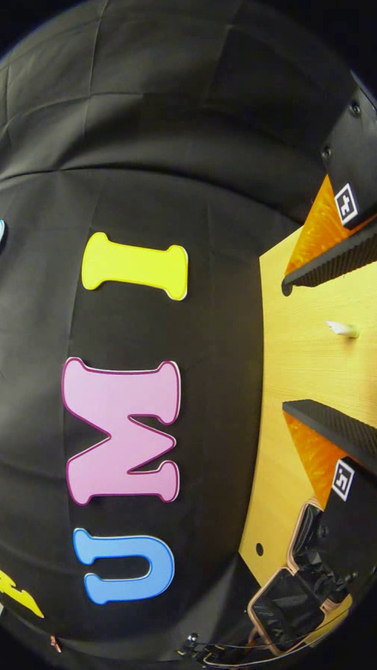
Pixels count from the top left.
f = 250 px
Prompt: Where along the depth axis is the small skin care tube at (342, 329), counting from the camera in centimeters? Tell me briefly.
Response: Roughly 34 centimeters.

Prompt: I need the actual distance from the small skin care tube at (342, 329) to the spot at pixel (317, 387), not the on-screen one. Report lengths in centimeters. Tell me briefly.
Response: Best guess: 20 centimeters.

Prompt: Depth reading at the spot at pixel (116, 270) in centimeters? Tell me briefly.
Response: 56 centimeters from the camera.

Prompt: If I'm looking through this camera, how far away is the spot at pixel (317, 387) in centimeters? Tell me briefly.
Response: Somewhere near 48 centimeters.

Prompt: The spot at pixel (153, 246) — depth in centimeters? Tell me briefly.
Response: Maybe 60 centimeters.

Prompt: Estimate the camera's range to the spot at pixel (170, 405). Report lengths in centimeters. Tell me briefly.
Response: 56 centimeters from the camera.

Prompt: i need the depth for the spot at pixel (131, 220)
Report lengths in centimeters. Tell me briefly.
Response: The spot at pixel (131, 220) sits about 60 centimeters away.

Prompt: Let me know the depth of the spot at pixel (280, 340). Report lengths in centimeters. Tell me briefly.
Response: Looks like 63 centimeters.

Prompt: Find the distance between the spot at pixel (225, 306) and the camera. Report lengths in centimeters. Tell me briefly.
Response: It's 65 centimeters away.

